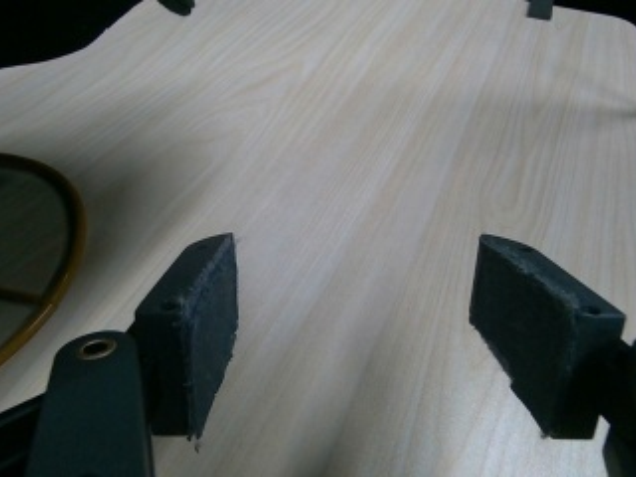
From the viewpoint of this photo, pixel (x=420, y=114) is 285mm away.
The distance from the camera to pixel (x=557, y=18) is 391mm.
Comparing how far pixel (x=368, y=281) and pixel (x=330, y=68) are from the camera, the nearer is pixel (x=368, y=281).
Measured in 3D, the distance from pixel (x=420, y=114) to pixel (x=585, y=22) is 232mm.
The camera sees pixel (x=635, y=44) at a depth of 361mm.
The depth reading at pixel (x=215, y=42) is 346mm.
